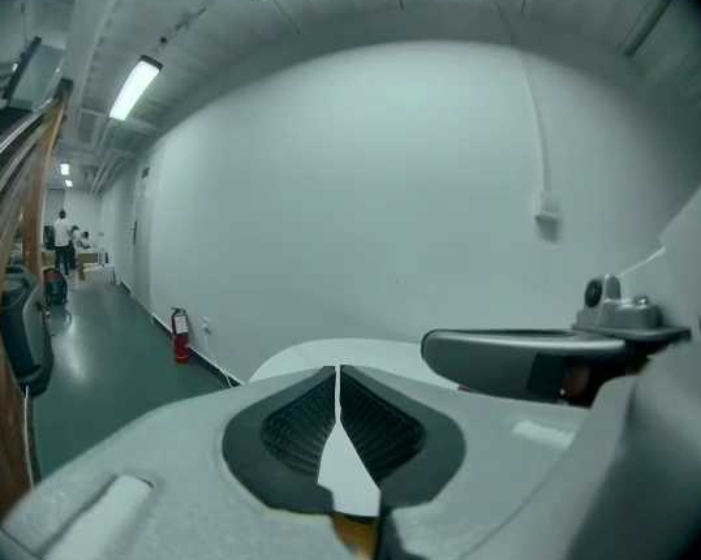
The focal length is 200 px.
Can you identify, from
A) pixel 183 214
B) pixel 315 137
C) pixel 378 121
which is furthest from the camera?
pixel 183 214

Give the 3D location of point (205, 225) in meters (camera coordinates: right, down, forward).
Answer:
(-1.000, -0.367, 1.132)

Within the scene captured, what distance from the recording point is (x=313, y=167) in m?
0.823

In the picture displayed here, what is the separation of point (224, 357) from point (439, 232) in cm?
150.5

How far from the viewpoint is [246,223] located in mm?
991

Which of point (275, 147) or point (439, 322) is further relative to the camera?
point (275, 147)

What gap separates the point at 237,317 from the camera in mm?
1091

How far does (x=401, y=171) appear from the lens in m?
0.700

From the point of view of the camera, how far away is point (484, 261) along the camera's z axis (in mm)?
644

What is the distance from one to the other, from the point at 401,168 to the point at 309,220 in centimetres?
45.6

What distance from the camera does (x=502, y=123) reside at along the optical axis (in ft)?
1.758

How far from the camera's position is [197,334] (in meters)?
1.297

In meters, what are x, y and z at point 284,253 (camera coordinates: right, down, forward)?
(-0.321, -0.130, 0.921)

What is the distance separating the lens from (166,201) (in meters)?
1.353

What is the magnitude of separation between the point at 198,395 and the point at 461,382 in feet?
5.484

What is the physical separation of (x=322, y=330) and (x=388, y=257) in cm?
44.9

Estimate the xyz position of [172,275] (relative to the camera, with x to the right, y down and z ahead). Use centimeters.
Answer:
(-156.4, -2.4, 136.6)

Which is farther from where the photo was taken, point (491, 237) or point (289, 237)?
point (289, 237)

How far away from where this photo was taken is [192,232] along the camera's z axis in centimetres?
119.8

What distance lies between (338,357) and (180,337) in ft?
4.993

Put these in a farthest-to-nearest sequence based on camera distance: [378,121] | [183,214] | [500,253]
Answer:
[183,214]
[378,121]
[500,253]

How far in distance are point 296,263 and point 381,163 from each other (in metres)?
0.582

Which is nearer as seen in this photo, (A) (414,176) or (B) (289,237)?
(A) (414,176)
